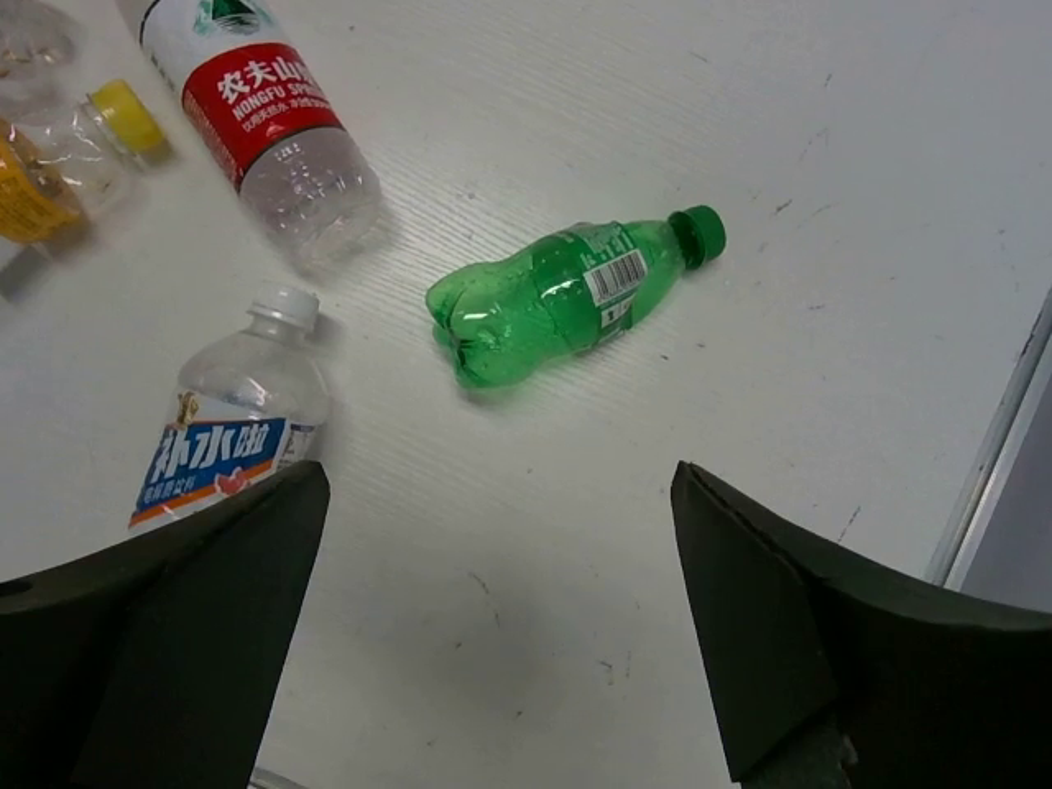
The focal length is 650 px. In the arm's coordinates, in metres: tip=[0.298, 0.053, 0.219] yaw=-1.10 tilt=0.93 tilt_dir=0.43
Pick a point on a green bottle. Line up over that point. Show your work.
Green bottle: at (582, 283)
Where the gripper would land: (496, 450)
Gap right in the image ≈ 0.039 m
Gap up in the image ≈ 0.079 m
Image right, in the arm's axes = (cos(yaw), sin(yaw)) = (cos(-1.10), sin(-1.10)) = (0.454, -0.891)
Image up, in the arm's axes = (-sin(yaw), cos(yaw)) = (0.891, 0.454)
Move = gap right × image right + gap up × image up = 0.039 × (0.454, -0.891) + 0.079 × (0.891, 0.454) = (0.088, 0.001) m
Target = tip + move = (0.298, 0.053) + (0.088, 0.001) = (0.386, 0.054) m
Length of the move = √(0.088² + 0.001²) = 0.088 m
Lined up before the move (within 0.02 m)? 0.088 ≥ 0.02, so no
